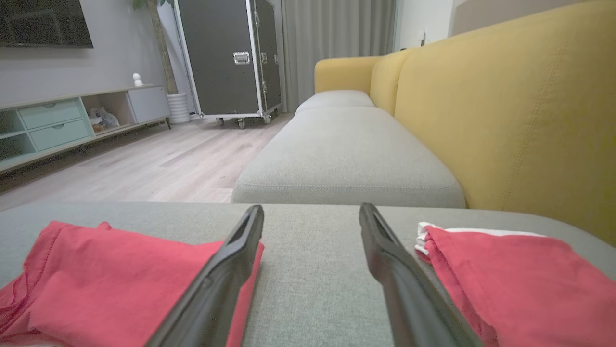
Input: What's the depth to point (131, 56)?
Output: 8.2 ft
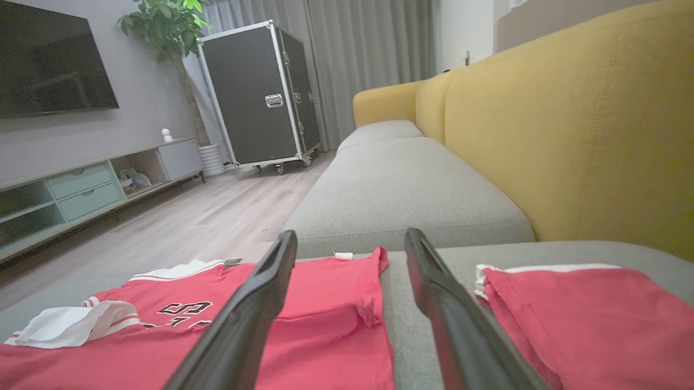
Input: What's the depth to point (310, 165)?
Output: 9.2 ft
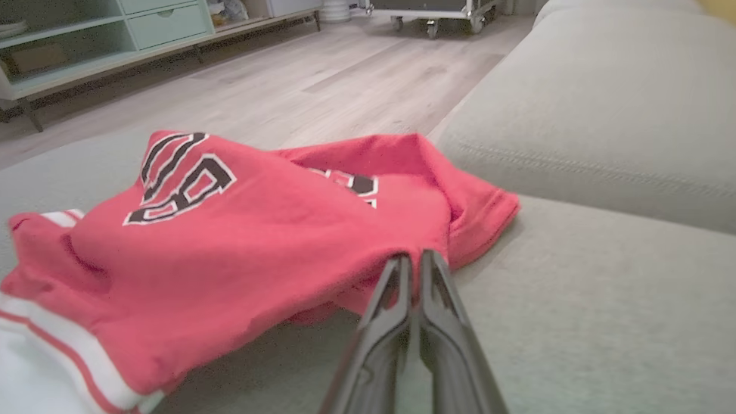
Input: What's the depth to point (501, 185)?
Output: 1.4 ft
